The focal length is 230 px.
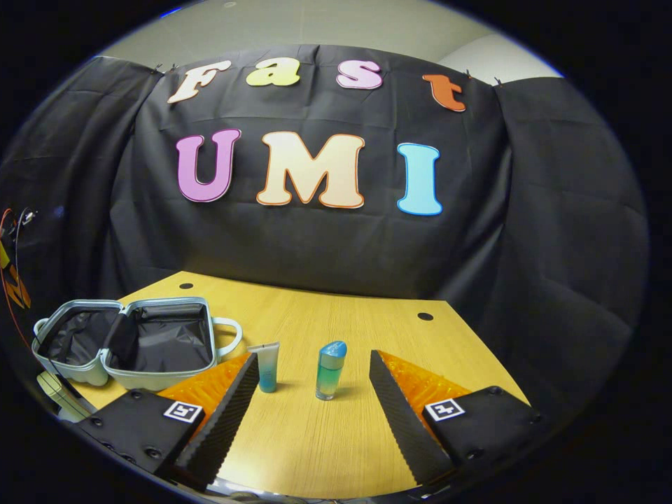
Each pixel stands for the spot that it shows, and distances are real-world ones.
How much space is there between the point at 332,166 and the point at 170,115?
849 millimetres

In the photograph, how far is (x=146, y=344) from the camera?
325 mm

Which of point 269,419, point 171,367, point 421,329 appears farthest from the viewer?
point 421,329

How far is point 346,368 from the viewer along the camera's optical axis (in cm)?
42.6

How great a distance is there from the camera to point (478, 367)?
40.8 cm

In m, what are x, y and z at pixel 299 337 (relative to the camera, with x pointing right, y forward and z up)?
(-0.087, 0.520, -0.244)

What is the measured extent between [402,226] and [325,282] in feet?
1.176

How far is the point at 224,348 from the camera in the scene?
1.200 feet

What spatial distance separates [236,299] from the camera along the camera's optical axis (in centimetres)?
66.9

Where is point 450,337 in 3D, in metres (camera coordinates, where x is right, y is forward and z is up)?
(0.345, 0.560, -0.278)

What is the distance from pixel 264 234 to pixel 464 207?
76.3 centimetres

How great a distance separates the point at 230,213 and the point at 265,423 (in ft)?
2.422

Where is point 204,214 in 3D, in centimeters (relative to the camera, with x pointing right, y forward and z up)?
(-49.9, 74.1, 16.8)

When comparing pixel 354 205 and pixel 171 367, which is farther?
pixel 354 205

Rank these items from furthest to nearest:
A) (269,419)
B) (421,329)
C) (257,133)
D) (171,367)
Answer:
1. (257,133)
2. (421,329)
3. (171,367)
4. (269,419)

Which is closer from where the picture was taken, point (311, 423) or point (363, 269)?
point (311, 423)

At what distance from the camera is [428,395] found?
0.083 m

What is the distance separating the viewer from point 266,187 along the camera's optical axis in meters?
0.723

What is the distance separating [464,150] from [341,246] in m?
0.696

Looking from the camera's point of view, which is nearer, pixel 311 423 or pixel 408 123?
pixel 311 423

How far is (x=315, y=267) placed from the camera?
0.791 meters

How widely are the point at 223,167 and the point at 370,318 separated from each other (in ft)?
2.539

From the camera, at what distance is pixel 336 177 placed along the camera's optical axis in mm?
732
